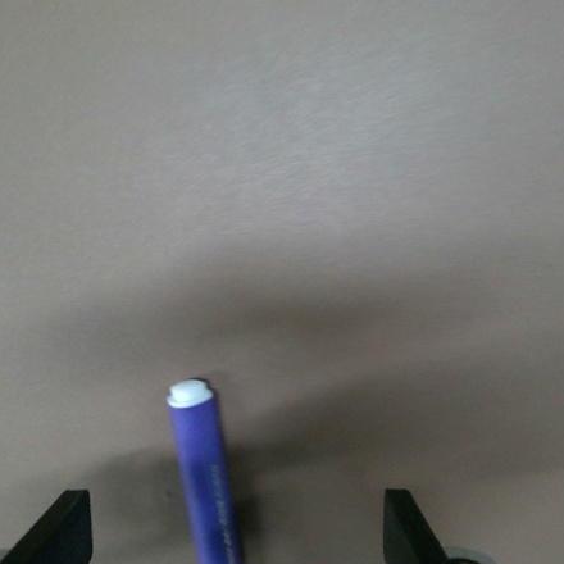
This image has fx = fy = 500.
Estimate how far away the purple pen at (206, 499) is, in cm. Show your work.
Actual size: about 1.6 cm
Edge pixels: (186, 503), (231, 495)
Size in pixels = sqrt((231 - 186)^2 + (503 - 495)^2) = 46 px
Depth = focal length * actual size / size in pixels = 500 * 1.6 / 46 = 17.4 cm
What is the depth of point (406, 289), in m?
0.158
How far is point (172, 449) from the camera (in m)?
0.173
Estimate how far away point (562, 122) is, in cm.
14.5
